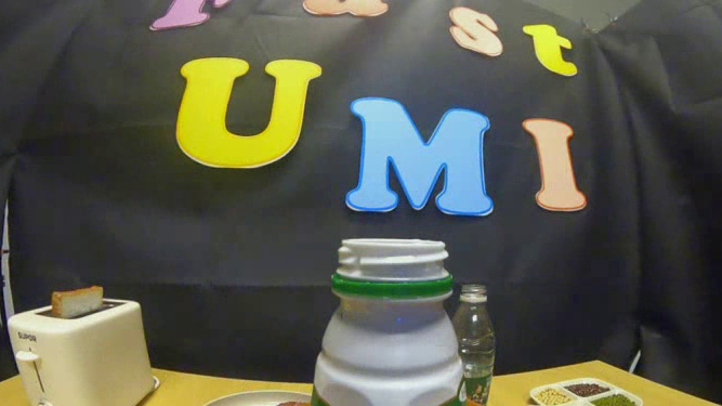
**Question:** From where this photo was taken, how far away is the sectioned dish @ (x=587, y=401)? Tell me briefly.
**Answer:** Close to 36.1 centimetres.

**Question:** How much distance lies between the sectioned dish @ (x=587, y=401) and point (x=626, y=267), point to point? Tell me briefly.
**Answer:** approx 66.3 centimetres

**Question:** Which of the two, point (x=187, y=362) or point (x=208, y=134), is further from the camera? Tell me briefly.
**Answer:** Looks like point (x=208, y=134).

